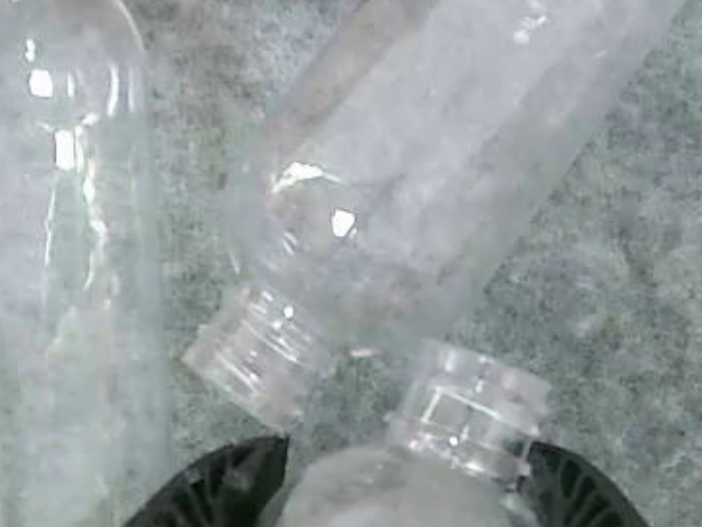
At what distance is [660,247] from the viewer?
161 mm

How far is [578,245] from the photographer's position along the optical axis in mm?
159

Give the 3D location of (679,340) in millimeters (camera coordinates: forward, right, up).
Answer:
(157, 61, -14)

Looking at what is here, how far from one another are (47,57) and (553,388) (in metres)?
0.10

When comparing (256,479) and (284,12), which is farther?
(284,12)

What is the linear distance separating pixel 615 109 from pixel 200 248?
8.2 centimetres

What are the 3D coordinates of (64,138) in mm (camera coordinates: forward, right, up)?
(152, -47, 20)

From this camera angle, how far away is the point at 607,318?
157 mm

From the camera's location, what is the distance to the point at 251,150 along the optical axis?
0.498ft

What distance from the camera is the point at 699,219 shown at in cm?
16.3

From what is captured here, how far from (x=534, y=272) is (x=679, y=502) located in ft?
0.16

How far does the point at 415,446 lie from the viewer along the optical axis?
0.409 ft

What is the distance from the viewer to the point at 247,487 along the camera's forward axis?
117 millimetres

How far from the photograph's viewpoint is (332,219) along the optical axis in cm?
13.5

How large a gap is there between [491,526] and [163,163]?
8.3cm

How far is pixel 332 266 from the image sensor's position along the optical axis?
0.13 meters

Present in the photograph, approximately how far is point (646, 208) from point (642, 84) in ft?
0.08

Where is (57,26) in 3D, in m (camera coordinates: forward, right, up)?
(0.151, -0.047, 0.038)
